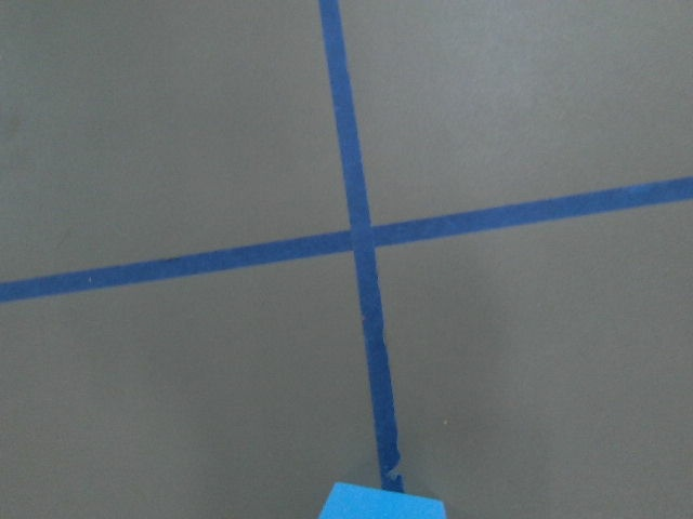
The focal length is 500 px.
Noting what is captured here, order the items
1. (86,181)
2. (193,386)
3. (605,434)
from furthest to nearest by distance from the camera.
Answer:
(86,181), (193,386), (605,434)

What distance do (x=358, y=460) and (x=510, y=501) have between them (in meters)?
0.068

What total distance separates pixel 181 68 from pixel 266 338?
14.8cm

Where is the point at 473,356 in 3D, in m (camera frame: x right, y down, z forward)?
(0.057, 0.045, 0.226)

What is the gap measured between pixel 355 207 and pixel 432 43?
91 millimetres

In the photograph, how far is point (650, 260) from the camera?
0.732 ft

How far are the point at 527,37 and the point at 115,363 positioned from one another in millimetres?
257

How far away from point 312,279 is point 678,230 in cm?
16.7

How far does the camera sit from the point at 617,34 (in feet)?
0.783

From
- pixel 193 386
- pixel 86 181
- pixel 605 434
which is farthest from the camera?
pixel 86 181

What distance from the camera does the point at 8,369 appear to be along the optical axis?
0.816 feet

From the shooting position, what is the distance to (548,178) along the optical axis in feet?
0.764

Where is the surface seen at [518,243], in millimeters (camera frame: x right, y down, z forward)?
(79, -6, 230)

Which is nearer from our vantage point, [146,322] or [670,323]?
[670,323]

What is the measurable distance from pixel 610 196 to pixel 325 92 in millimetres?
144

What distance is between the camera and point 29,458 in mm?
242

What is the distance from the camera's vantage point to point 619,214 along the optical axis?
0.227 meters

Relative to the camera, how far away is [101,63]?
0.874ft

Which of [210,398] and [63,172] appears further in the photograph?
[63,172]

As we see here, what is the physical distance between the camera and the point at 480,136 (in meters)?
0.239

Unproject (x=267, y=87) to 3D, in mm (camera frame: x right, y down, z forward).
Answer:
(-40, -87, 254)

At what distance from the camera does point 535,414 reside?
0.220 metres

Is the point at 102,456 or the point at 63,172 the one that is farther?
the point at 63,172
